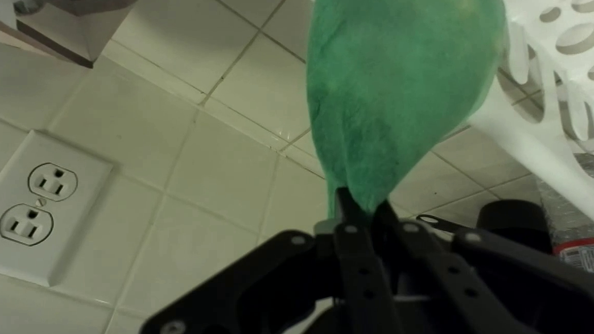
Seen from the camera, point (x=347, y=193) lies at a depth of 15.8 cm.
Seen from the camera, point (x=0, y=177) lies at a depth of 28.7 cm.
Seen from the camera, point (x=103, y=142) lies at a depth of 34.5 cm.
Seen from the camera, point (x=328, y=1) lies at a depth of 15.1 cm.
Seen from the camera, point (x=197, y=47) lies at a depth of 35.3 cm.
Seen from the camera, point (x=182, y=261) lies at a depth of 35.0 cm.
